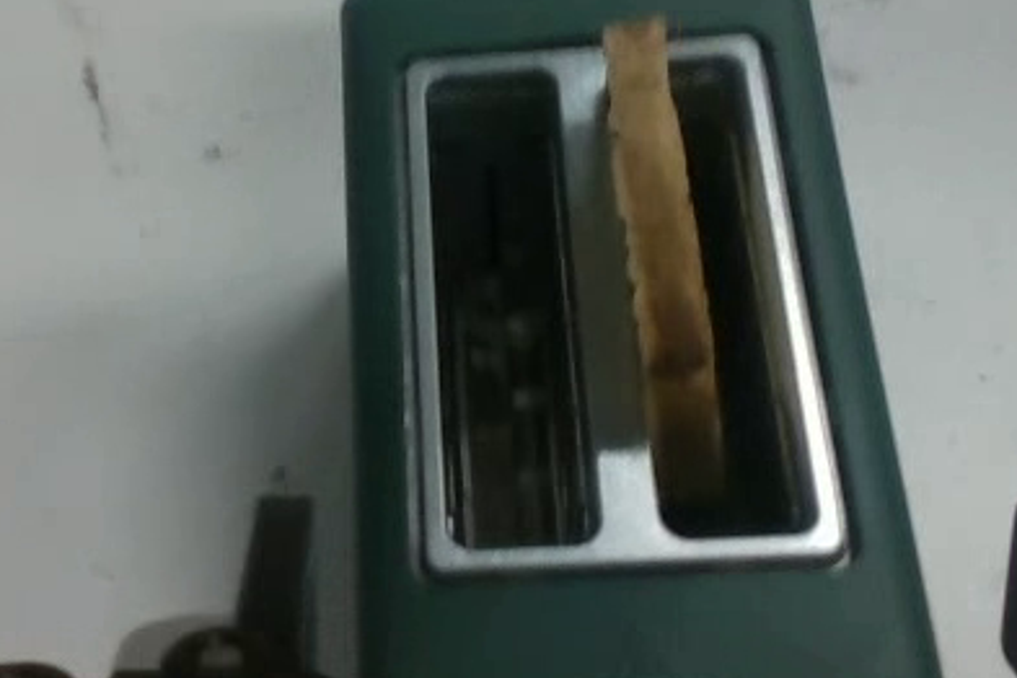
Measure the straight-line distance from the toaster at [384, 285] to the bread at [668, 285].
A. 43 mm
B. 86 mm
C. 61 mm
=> B.
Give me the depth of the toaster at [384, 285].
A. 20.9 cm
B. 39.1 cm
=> B.
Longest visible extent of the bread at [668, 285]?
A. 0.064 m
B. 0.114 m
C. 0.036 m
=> B.
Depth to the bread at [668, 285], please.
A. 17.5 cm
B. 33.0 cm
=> B.
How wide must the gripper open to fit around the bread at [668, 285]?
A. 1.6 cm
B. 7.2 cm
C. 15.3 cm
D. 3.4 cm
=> A.
